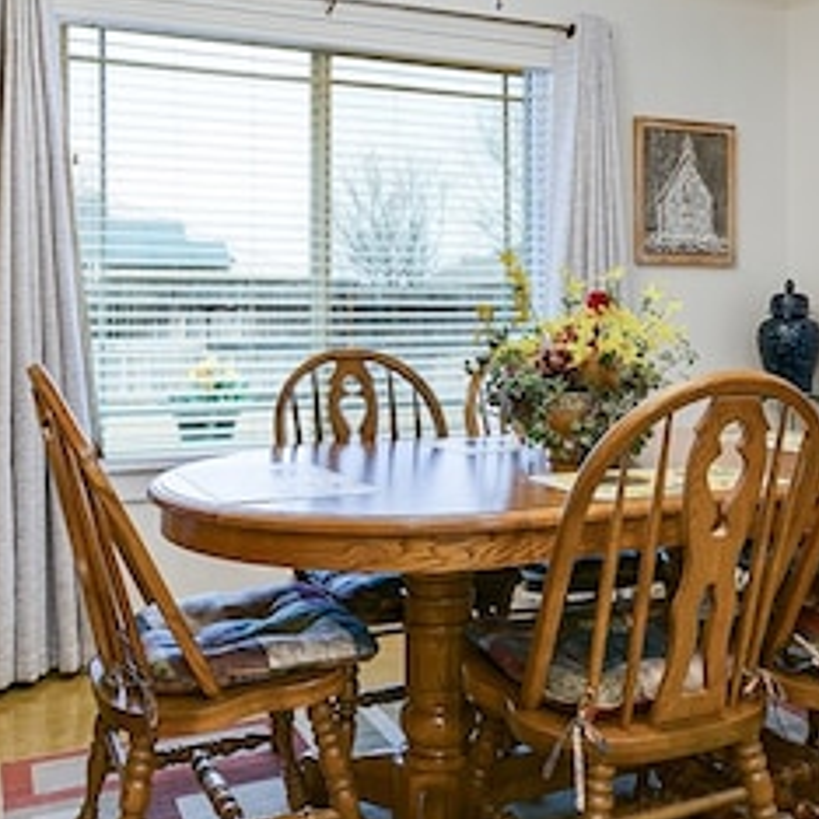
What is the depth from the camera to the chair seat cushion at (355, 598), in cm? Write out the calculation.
Opposite edges: (305, 581), (404, 584)
Real size parallel to the image plane ≈ 22.4 cm
Apparent size = √((404 − 305)² + (584 − 581)²) = 99 px
Focal length ≈ 1080 px
Distance from the camera = focal length × real size ÷ apparent size = 1080 × 22.4 ÷ 99 = 244.4 cm
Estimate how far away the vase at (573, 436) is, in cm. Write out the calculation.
Opposite edges: (574, 392), (574, 471)
Real size parallel to the image plane ≈ 17.0 cm
Apparent size = 471 − 392 = 79 px
Distance from the camera = focal length × real size ÷ apparent size = 1080 × 17.0 ÷ 79 = 232.4 cm
